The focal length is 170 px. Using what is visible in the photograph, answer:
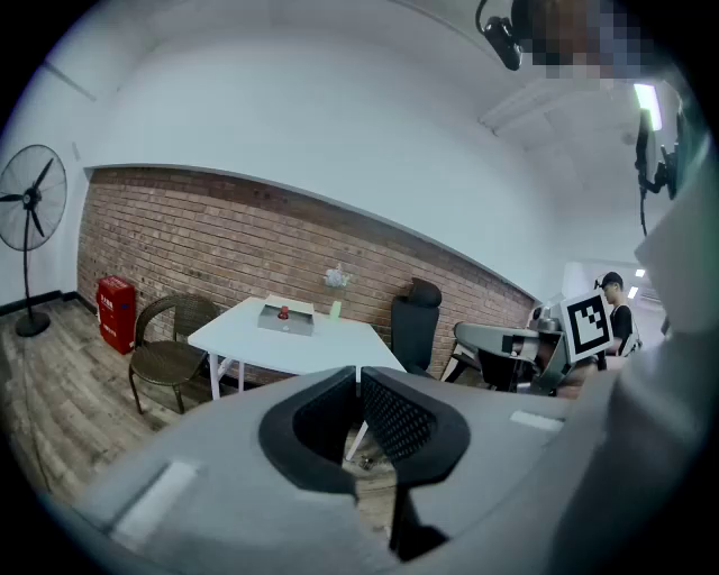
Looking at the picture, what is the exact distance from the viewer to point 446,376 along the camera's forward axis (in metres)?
1.419

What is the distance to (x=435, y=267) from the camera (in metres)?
1.236

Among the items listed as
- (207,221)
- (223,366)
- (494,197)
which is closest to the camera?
(223,366)

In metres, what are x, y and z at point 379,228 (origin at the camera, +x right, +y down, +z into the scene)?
(0.133, -0.380, 1.090)

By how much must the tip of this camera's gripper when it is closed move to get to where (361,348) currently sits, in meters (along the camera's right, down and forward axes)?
(0.001, 0.242, 0.651)

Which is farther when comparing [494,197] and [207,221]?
[494,197]

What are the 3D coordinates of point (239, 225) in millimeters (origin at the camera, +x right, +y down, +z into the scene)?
(-732, -371, 884)

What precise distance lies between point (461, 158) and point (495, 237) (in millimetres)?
685

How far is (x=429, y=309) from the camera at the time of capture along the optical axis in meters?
1.194

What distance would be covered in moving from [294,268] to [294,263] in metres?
0.035

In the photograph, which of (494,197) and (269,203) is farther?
(494,197)

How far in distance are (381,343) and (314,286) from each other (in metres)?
0.533

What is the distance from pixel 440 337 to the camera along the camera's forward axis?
1359 mm

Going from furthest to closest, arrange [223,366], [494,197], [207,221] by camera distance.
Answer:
[494,197]
[207,221]
[223,366]

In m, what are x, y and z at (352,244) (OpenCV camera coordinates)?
(-0.045, -0.265, 1.066)

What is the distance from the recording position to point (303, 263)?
1014 mm

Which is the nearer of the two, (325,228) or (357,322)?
(325,228)

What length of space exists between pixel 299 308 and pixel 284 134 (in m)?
0.991

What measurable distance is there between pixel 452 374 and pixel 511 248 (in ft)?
4.036

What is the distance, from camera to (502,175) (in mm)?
1077

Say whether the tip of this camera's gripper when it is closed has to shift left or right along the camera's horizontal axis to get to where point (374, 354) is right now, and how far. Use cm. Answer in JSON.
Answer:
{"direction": "right", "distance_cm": 6.3}

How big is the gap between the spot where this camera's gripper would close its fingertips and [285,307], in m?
0.664

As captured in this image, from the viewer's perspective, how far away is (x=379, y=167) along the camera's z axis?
2.870ft

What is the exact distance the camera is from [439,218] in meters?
1.013

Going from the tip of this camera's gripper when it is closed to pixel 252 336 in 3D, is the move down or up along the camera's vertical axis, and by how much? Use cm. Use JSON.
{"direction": "down", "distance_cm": 14.1}

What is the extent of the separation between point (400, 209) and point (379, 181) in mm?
208

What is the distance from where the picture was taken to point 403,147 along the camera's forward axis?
0.878 metres
